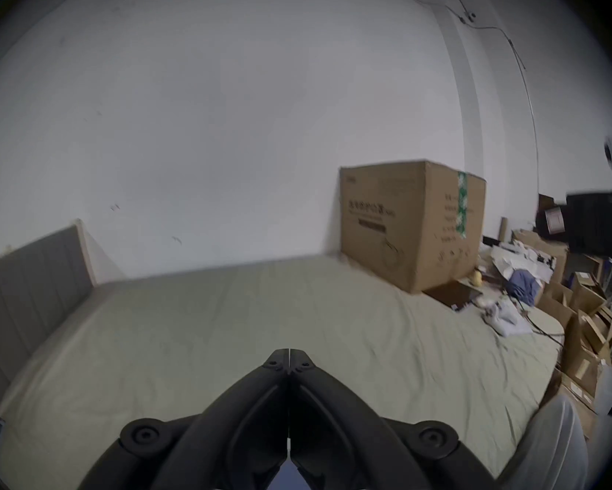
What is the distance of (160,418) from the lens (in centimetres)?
23.5

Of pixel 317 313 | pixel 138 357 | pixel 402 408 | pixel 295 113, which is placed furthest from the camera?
pixel 295 113

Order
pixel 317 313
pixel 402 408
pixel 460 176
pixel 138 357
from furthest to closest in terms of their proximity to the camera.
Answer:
pixel 460 176, pixel 317 313, pixel 138 357, pixel 402 408

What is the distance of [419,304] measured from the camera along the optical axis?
2.163 ft

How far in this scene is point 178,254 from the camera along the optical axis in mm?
955

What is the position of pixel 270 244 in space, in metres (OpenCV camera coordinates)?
(-0.193, -0.006, 1.126)

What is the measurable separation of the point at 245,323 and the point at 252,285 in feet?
0.872

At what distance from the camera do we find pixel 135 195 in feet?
2.634

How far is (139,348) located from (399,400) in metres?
0.661

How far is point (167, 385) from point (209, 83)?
124.4cm

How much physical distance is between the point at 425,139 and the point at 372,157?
56.9 centimetres

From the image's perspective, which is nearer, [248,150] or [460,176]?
[460,176]

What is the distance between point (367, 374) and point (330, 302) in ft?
1.045

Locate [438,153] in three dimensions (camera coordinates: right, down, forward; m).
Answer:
(1.084, -0.757, 1.403)

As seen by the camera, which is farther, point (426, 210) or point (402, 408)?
point (426, 210)

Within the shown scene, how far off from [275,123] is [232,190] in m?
0.419

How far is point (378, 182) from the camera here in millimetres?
878

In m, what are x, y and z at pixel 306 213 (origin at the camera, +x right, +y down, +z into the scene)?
(0.004, -0.176, 1.159)

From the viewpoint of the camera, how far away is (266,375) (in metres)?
0.077

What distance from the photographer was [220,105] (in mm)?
847

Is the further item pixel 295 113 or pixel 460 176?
pixel 295 113

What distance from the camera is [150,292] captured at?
72.5cm

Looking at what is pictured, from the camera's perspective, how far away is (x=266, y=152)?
39.29 inches
